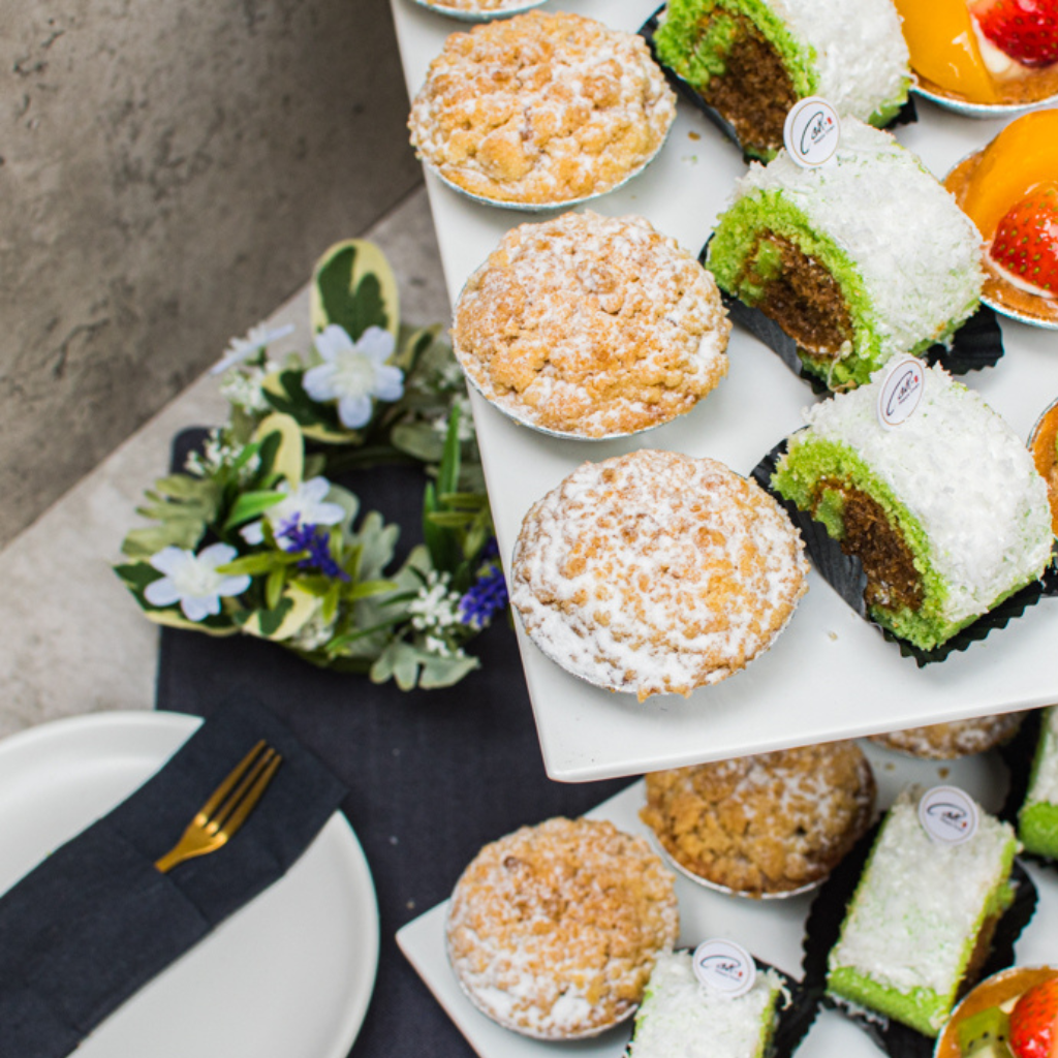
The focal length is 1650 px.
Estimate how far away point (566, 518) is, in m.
0.421
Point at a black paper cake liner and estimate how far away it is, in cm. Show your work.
Location: (951, 358)
Edge pixels: (728, 313), (1001, 351)
Apparent span = √((1001 - 728)² + (351 - 313)²) = 276 px
Actual span ≈ 7.8 cm
Depth = focal length × actual span / apparent span = 1650 × 7.8 / 276 = 46.6 cm
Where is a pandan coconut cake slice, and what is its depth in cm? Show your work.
Location: (924, 503)
Edge pixels: (816, 404), (1015, 590)
Apparent span = √((1015 - 816)² + (590 - 404)²) = 272 px
Actual span ≈ 6.8 cm
Depth = focal length × actual span / apparent span = 1650 × 6.8 / 272 = 41.2 cm
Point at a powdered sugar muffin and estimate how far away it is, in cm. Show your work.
Location: (655, 571)
Edge pixels: (511, 580), (805, 565)
Apparent span = √((805 - 511)² + (580 - 565)²) = 294 px
Actual span ≈ 7.4 cm
Depth = focal length × actual span / apparent span = 1650 × 7.4 / 294 = 41.5 cm
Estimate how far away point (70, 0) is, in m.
0.573
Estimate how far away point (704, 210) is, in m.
0.491
